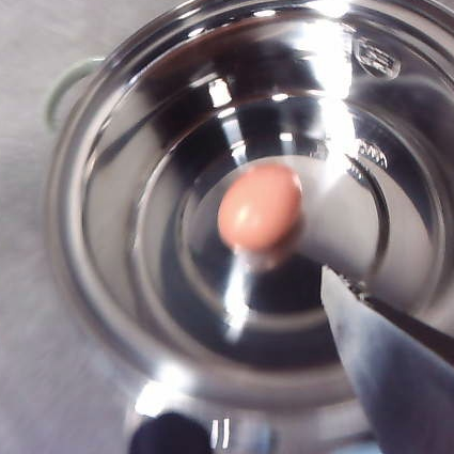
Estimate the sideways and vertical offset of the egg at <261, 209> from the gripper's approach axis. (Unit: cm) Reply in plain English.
In the end effector's frame, pointing the fingers straight at the egg at <261, 209> calls for a shift of 5.6 cm right and 3.4 cm down.

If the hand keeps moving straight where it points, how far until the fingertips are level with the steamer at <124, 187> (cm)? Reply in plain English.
The along-axis distance from the fingertips to the steamer at <124, 187> works out to 16.9 cm.

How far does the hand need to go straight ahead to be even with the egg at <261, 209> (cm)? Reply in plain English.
Only counting the approach direction, the egg at <261, 209> is forward of the fingertip plane by 13.7 cm.

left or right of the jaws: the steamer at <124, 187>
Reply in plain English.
Relative to my fingers, the steamer at <124, 187> is on my left.

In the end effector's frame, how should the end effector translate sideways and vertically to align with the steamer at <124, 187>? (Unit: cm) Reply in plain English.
To line the gripper up with the steamer at <124, 187> in its own frame, it should move 2.4 cm left and 3.2 cm down.

